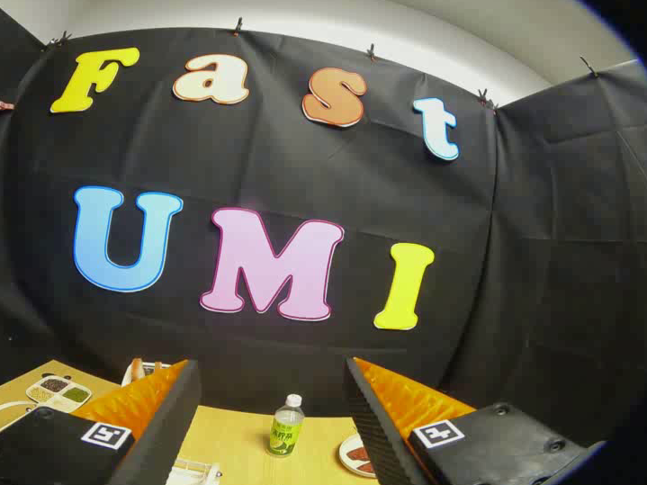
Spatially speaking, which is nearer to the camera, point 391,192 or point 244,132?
point 244,132

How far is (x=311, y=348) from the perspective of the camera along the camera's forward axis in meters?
0.79

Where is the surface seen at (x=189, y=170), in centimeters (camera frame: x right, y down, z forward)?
(-34.5, -22.0, 69.4)

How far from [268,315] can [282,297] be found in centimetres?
6.7

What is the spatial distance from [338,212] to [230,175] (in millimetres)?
314

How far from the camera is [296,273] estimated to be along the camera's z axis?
775 mm

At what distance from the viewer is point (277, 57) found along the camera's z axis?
29.74 inches

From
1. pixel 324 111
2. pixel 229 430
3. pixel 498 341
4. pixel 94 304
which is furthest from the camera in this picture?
pixel 498 341

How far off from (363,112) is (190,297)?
0.80 meters

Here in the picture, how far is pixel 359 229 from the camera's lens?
82.9 cm

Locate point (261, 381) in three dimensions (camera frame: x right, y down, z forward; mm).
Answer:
(-164, 460, 744)

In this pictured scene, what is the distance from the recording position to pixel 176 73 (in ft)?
2.19

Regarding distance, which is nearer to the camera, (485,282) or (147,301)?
(147,301)

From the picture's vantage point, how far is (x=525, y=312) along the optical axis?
0.85 metres

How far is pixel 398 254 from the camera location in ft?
2.84

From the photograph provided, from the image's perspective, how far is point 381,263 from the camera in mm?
849

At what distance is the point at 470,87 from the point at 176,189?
1.29m
